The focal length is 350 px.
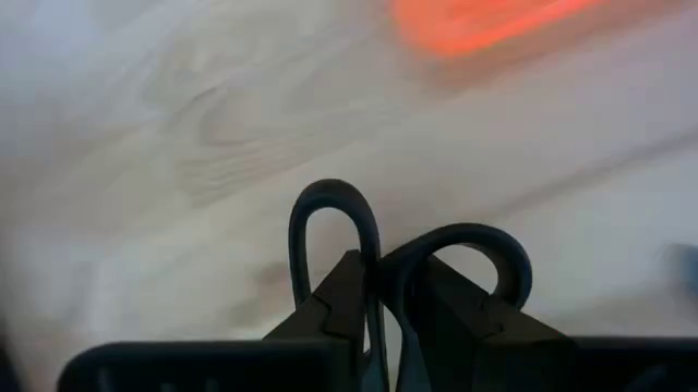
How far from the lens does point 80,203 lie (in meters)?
0.189

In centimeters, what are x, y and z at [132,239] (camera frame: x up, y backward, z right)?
(-2.1, -18.4, -11.5)

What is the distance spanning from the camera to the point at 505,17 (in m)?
0.140

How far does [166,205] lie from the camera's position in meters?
0.179

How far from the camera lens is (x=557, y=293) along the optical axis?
5.76 inches

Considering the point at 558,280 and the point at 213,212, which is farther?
the point at 213,212

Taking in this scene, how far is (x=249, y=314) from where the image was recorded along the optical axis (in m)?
0.175

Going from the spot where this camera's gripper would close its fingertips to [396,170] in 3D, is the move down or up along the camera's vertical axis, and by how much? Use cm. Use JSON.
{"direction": "up", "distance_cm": 3.2}

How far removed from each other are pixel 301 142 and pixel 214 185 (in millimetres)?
49

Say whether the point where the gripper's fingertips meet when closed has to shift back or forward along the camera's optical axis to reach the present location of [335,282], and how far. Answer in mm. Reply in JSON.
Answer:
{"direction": "back", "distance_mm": 28}

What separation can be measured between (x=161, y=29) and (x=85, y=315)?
0.159 m

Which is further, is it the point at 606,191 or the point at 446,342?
the point at 606,191

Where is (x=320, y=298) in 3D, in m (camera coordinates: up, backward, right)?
(-0.021, -0.073, -0.007)

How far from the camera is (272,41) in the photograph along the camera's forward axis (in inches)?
6.33

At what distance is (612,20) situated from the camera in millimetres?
134

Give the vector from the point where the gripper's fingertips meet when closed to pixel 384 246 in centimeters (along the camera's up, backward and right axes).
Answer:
(-0.2, -4.9, 0.4)

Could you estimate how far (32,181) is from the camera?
193mm

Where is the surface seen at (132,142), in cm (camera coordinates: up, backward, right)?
(2.9, -17.9, -11.2)

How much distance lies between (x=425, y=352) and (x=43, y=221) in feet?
0.722

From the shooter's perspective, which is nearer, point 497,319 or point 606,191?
point 497,319

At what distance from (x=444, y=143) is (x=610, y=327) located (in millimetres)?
102

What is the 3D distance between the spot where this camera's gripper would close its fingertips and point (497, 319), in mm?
49

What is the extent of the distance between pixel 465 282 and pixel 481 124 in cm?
8.7

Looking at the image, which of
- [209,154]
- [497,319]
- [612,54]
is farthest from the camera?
[209,154]

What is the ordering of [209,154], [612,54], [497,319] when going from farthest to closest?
[209,154]
[612,54]
[497,319]

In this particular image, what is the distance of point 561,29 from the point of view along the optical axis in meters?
0.137
